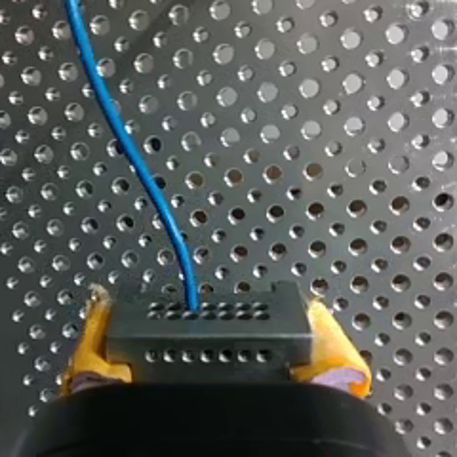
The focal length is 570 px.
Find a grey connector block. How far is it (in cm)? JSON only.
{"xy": [237, 341], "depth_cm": 11.9}
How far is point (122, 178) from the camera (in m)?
0.303
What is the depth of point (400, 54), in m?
0.267
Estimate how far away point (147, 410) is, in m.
0.090
